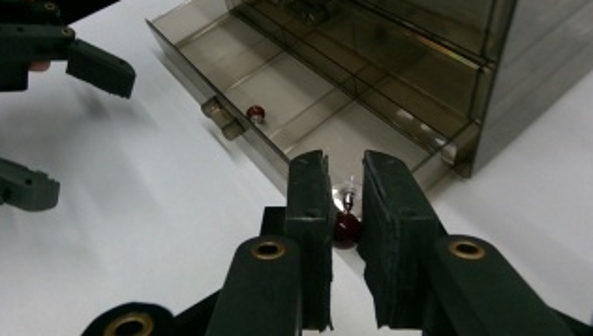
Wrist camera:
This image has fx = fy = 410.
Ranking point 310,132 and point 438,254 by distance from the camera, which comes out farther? point 310,132
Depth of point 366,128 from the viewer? 23.1 cm
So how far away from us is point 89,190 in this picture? 24.6 cm
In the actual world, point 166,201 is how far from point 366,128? 12.0 cm
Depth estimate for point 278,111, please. 25.4 cm
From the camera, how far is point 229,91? 27.4 cm
